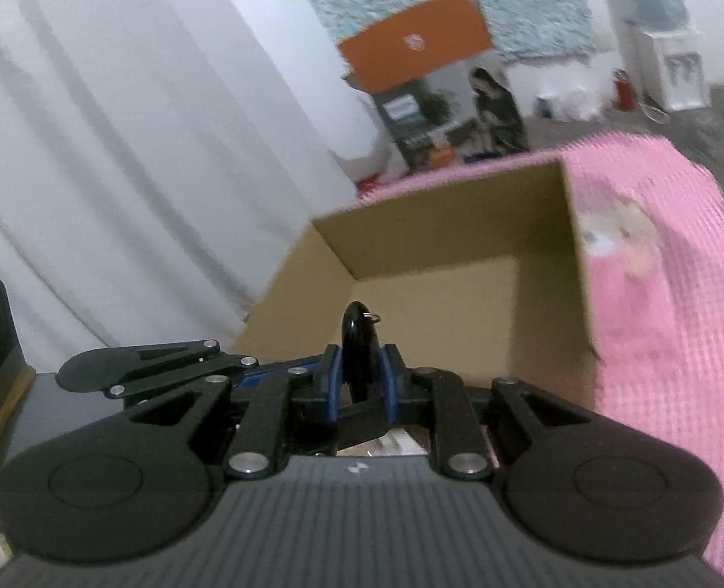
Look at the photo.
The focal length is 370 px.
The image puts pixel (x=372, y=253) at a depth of 18.0 inches.
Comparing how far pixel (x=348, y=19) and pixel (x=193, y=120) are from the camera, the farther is pixel (x=348, y=19).
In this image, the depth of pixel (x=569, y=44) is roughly 46.6 inches.
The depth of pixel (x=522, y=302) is 13.4 inches.
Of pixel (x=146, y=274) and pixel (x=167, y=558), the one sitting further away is pixel (x=146, y=274).
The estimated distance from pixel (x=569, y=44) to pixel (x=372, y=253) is 62.0 inches.
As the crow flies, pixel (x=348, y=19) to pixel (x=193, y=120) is 37.1 inches.
